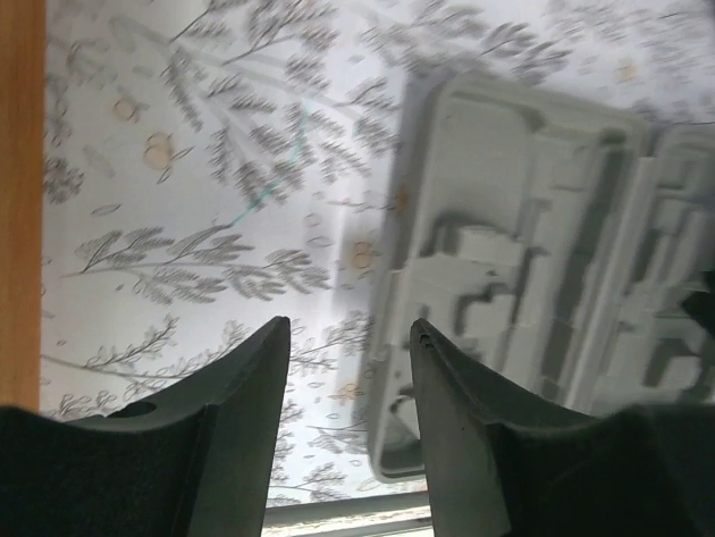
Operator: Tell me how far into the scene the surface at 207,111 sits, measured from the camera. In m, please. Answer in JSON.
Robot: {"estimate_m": 0.18}
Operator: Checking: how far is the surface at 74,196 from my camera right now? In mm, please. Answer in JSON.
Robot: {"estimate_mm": 172}
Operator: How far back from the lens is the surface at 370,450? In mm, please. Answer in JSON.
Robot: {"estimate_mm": 234}
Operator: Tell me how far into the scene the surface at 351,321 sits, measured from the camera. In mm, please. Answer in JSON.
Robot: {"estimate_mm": 225}
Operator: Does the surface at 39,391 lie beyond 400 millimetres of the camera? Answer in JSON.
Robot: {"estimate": false}
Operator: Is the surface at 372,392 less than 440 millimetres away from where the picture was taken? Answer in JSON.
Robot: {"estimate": true}
